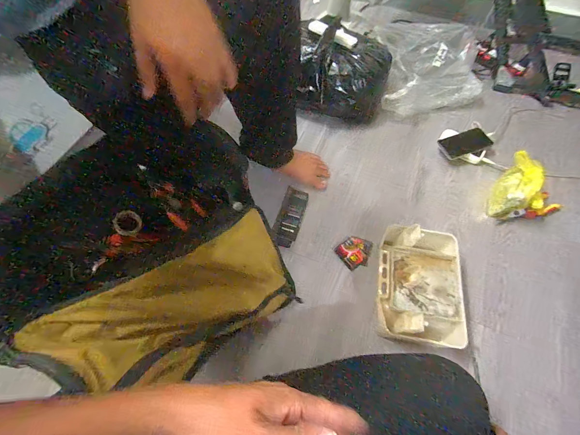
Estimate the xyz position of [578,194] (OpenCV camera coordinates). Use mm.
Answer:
(784, -62, 734)

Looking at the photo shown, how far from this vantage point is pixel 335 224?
726 millimetres

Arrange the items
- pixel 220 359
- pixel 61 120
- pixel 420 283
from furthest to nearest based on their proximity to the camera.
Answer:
pixel 61 120, pixel 420 283, pixel 220 359

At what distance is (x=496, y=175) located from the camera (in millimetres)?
789

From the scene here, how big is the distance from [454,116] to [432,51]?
0.23m

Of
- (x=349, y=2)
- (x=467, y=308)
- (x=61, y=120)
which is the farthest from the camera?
(x=349, y=2)

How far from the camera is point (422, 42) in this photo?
92.8 centimetres

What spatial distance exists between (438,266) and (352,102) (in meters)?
0.53

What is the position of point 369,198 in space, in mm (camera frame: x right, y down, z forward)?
(226, -52, 763)

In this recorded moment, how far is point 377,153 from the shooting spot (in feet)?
2.67

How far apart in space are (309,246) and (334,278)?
3.98 inches

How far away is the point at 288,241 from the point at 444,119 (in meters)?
0.65

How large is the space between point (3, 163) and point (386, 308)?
97.0 centimetres

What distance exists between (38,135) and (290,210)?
0.70m

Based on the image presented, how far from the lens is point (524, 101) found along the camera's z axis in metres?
0.94

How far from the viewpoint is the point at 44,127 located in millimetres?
733

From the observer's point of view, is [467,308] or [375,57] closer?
[467,308]

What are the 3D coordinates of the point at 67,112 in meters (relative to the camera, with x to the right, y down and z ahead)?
(-0.632, -0.297, 0.773)

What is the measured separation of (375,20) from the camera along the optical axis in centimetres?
101.7

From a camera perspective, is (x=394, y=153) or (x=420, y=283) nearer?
(x=420, y=283)

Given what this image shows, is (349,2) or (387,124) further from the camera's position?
(349,2)

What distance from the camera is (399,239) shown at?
66.3cm

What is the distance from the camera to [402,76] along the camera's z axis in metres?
0.93
